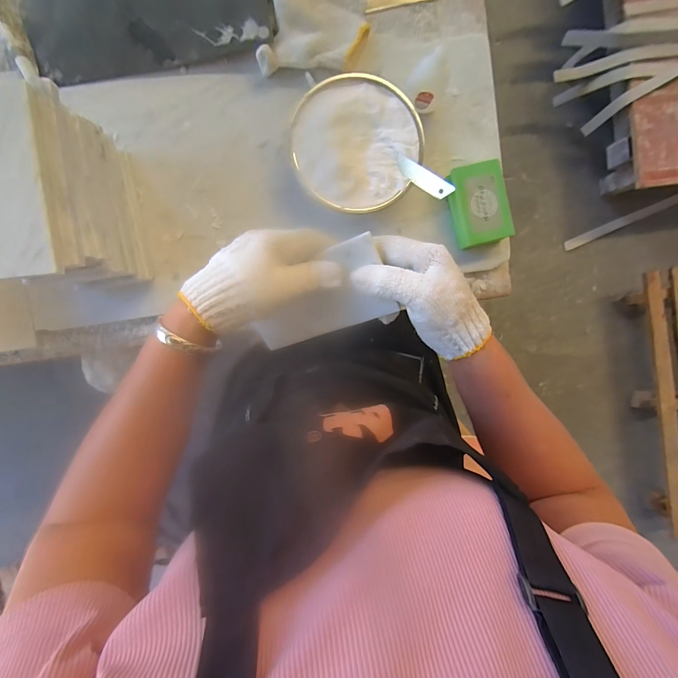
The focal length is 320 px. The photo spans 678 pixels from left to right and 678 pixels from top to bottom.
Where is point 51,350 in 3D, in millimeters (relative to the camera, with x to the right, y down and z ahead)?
(-367, 15, 406)

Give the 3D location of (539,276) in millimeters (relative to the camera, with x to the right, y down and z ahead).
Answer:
(840, -263, 1329)

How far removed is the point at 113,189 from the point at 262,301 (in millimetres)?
240

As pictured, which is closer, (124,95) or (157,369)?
(157,369)

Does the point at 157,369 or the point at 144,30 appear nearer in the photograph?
the point at 157,369

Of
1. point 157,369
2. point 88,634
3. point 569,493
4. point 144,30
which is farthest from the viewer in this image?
point 144,30

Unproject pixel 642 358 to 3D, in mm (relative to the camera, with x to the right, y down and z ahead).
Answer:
(1270, 81, 1327)

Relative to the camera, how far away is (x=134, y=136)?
1.252 feet

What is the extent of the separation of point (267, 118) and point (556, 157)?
1.34 meters

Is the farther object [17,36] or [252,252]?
[17,36]

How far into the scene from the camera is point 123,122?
1.241 feet

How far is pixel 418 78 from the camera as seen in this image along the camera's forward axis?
0.36 m

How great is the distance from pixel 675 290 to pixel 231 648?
5.877 feet

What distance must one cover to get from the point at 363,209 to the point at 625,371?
1.60 meters

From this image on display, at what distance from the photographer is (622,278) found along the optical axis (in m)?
1.27

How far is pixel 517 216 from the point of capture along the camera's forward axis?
1.25m

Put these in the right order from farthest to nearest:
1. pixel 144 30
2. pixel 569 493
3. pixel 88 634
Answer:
pixel 144 30, pixel 569 493, pixel 88 634

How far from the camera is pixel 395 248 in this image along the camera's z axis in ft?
0.89

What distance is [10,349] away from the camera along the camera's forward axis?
15.50 inches

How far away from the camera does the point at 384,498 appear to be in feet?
0.67

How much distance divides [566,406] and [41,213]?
178.3 centimetres

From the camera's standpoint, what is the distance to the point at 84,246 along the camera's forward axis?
279 millimetres

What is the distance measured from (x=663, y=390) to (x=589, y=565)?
166.9 centimetres
